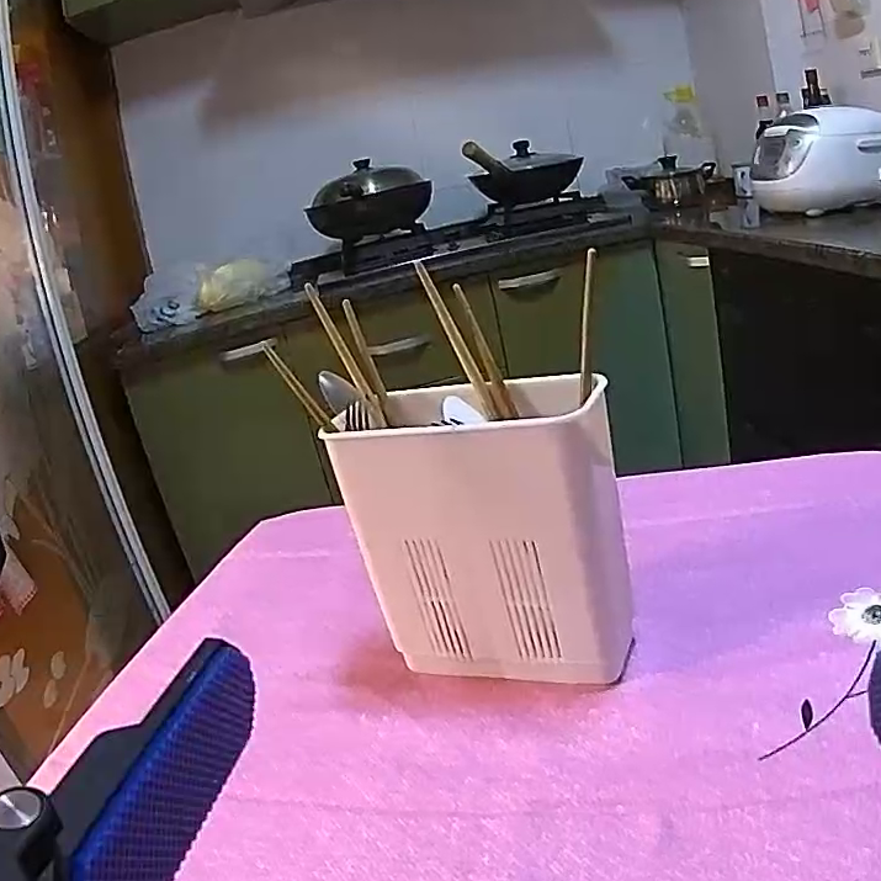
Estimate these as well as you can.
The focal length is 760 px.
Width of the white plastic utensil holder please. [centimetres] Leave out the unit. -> 14.0
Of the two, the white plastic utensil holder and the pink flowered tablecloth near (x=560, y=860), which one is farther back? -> white plastic utensil holder
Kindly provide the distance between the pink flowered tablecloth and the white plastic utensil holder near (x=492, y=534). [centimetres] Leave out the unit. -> 16.0
